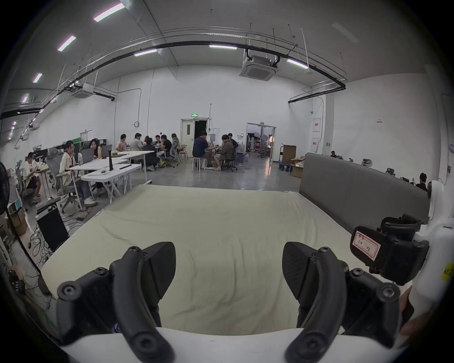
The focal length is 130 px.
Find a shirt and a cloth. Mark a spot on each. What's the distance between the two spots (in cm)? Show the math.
Shirt: pixel (201, 144), depth ≈ 385.9 cm
Cloth: pixel (136, 144), depth ≈ 388.9 cm
Offset in the image plane ≈ 239.1 cm
Depth offset = 388.9 - 385.9 = 3.0 cm
Distance = sqrt(offset in the image plane^2 + depth offset^2) = sqrt(239.1^2 + 3.0^2) = 239.1 cm
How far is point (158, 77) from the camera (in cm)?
531.9
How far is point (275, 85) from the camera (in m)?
6.06
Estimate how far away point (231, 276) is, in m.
0.48
